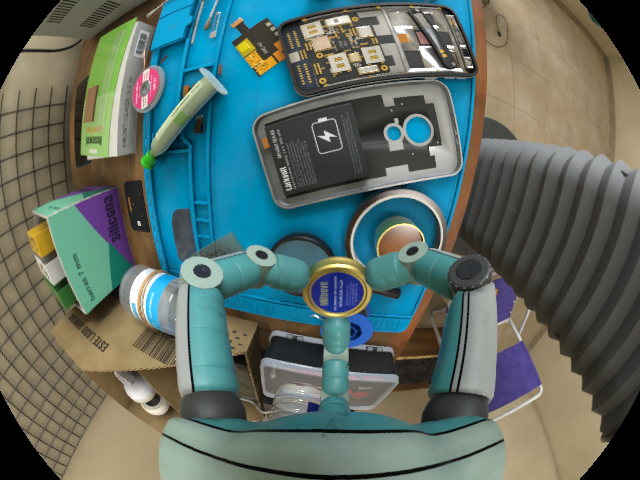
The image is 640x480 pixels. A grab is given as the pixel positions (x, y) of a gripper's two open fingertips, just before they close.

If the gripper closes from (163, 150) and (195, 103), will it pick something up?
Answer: No

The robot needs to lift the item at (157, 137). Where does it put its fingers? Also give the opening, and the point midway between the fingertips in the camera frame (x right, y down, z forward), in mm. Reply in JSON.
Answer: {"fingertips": [[171, 109], [188, 140]], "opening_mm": 38, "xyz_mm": [-121, -99, 136]}

